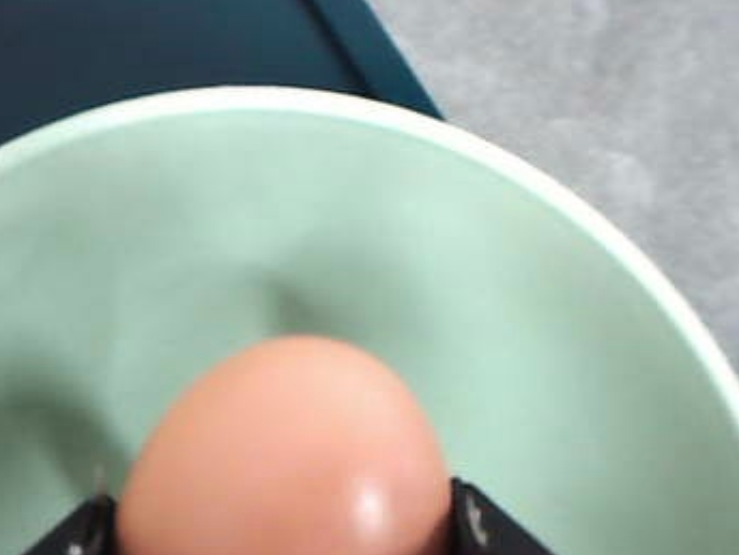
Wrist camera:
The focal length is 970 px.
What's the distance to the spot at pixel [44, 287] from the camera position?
I'd say 0.141 m.
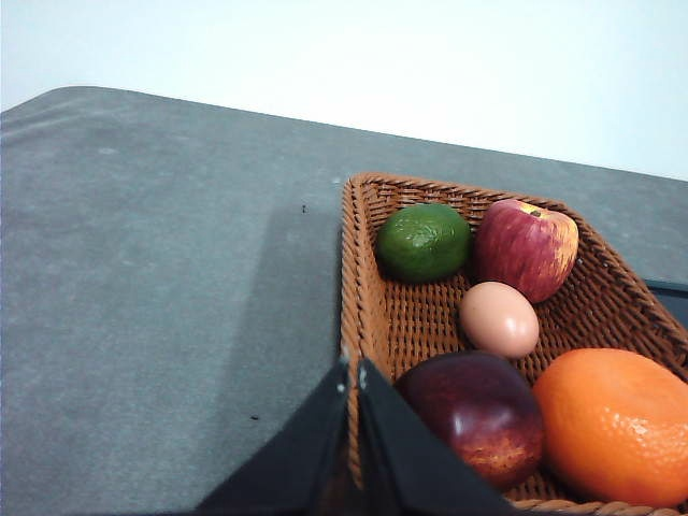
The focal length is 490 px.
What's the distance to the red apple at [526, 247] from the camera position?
I'd say 0.334 m.
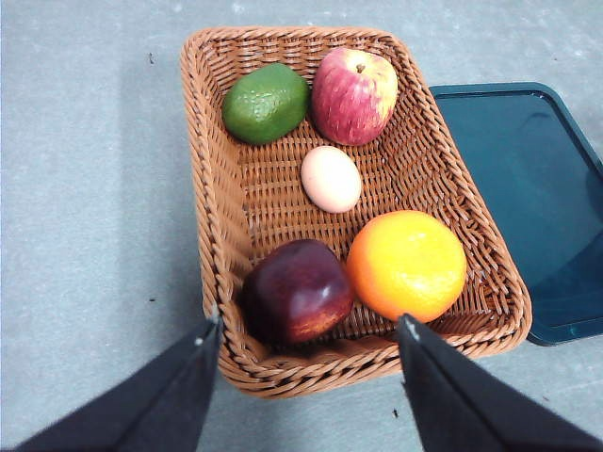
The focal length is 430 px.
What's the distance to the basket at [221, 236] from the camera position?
I'd say 0.265 m.
